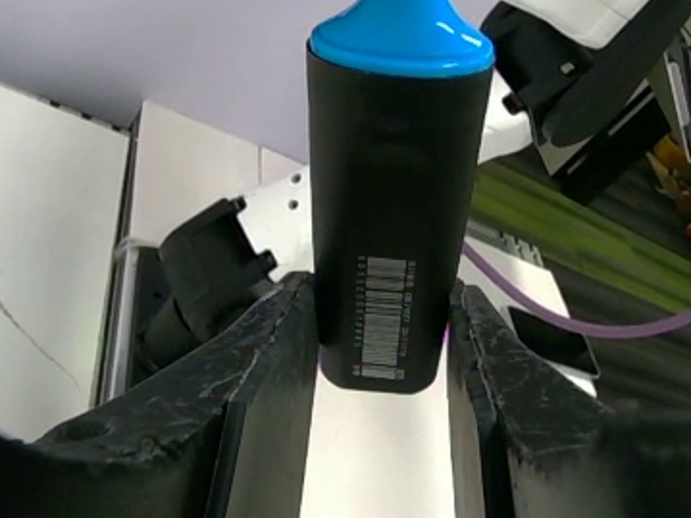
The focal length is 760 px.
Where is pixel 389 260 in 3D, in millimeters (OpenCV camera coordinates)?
(8, 0, 132)

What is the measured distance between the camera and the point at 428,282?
0.443 ft

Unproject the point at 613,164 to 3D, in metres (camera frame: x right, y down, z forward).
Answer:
(1.278, -0.449, 3.496)

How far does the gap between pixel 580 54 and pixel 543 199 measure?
300.9 centimetres

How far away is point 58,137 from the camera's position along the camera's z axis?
68.7 cm

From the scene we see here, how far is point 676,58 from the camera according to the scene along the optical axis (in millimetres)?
704

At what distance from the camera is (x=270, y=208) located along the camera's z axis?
49.7 centimetres

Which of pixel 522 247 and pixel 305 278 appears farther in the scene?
pixel 522 247

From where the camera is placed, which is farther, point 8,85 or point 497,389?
point 8,85

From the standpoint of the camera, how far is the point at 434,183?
120 mm

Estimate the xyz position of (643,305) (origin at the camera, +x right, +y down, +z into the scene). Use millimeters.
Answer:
(1315, 205, 3245)

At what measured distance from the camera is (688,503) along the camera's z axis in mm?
32

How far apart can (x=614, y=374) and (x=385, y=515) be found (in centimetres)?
287.9

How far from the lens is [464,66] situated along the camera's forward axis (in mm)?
107

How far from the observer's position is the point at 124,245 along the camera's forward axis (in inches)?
25.35

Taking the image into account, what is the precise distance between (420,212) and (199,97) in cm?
68.0

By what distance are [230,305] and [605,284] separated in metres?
2.921

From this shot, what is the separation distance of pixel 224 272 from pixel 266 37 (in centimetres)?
31.6

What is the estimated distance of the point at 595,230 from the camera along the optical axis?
3.461 metres

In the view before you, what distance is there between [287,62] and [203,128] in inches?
4.62

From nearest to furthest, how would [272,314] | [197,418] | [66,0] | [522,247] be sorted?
[197,418], [272,314], [66,0], [522,247]

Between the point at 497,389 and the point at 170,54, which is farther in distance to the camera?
the point at 170,54

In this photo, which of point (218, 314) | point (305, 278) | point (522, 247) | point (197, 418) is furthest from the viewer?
point (522, 247)
